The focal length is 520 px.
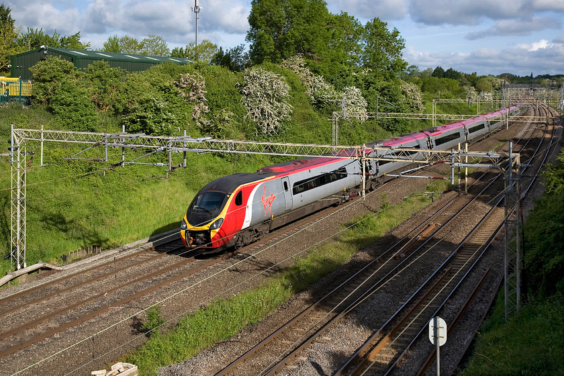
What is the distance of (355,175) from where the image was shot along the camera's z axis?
95.7ft

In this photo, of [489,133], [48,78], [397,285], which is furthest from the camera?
[489,133]

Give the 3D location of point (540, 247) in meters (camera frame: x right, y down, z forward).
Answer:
(7.97, 1.83, 16.03)

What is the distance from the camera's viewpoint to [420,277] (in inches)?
747

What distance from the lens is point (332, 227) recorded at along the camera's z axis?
2481 centimetres

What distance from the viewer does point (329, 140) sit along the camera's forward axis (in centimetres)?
4625

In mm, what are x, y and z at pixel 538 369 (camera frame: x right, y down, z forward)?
(5579, 3945, 11312)

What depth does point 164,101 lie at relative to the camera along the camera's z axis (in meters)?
34.6

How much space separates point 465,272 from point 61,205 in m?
18.4

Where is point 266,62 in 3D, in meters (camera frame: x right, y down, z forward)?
(-1.30, -10.77, 44.78)

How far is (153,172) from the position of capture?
103ft

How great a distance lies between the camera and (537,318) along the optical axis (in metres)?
13.7

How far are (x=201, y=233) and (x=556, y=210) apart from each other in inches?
497

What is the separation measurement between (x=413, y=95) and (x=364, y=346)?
172 feet

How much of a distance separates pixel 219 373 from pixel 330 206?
17333mm

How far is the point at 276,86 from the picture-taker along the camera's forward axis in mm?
40875

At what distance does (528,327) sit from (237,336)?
7.75 meters

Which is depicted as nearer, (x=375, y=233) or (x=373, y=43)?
(x=375, y=233)

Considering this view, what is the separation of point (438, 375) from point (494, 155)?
709 centimetres

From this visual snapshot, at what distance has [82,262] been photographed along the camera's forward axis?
21.2 metres

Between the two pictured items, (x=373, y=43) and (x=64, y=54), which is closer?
(x=64, y=54)

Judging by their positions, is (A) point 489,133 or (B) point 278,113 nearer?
(B) point 278,113

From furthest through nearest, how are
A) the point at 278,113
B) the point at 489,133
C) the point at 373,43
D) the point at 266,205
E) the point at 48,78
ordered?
the point at 373,43, the point at 489,133, the point at 278,113, the point at 48,78, the point at 266,205
